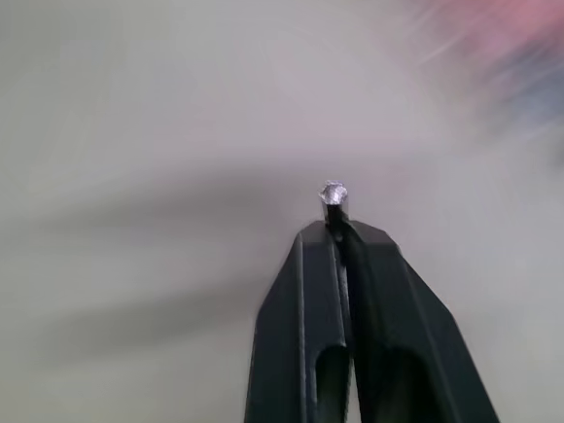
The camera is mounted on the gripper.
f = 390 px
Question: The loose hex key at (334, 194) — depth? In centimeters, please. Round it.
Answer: Roughly 10 cm from the viewpoint.

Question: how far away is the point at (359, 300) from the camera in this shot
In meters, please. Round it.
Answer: Roughly 0.07 m.

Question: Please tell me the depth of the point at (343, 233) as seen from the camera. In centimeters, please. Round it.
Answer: It's 9 cm away.

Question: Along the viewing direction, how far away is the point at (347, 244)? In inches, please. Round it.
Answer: 3 in, roughly.

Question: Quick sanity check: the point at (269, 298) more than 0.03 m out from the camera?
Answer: yes

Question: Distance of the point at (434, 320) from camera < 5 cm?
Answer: no

